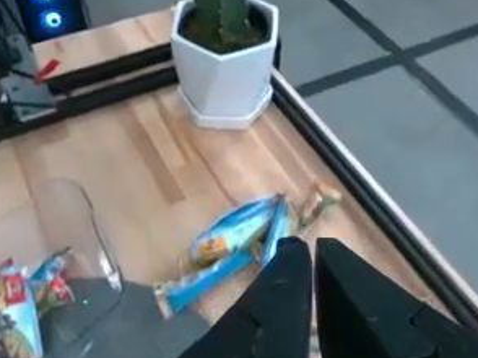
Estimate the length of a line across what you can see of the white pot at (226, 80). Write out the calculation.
Physical size ≈ 12.4 cm
Opposite edges: (174, 62), (272, 62)
Size in the image = 272 − 174 = 98 px
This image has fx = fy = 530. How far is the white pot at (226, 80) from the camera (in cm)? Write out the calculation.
Distance = focal length × physical size ÷ size in the image = 530 × 12.4 ÷ 98 = 67.1 cm
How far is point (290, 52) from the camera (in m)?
2.21
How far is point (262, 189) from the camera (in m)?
0.67
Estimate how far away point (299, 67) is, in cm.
214.8
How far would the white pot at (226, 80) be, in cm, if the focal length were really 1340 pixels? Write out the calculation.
Distance = focal length × physical size ÷ size in the image = 1340 × 12.4 ÷ 98 = 169.6 cm
